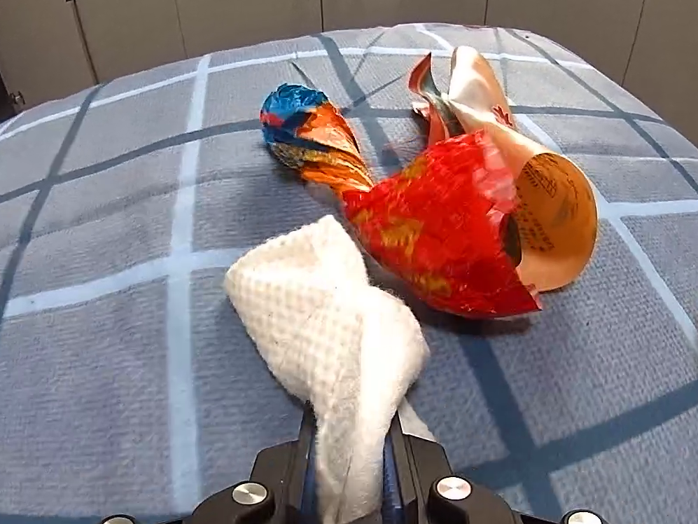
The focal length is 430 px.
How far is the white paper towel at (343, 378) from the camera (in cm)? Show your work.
Physical size: about 3.8 cm
Opposite edges: (299, 397), (425, 345)
Apparent size = sqrt((425 - 299)^2 + (397 - 345)^2) = 136 px
Distance from the camera = focal length * physical size / apparent size = 430 * 3.8 / 136 = 12.0 cm
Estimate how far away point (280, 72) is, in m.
0.282
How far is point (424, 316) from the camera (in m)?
0.157
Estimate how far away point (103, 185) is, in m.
0.213
